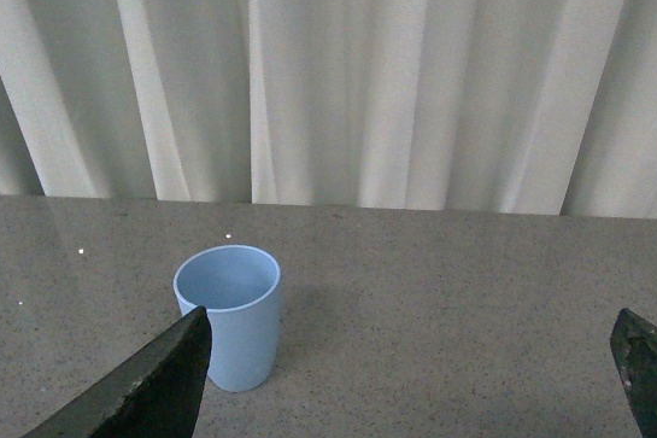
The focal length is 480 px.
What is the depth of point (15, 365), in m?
0.418
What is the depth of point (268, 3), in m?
0.512
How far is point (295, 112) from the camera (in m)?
0.600
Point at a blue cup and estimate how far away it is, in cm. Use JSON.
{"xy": [233, 280], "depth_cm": 41.7}
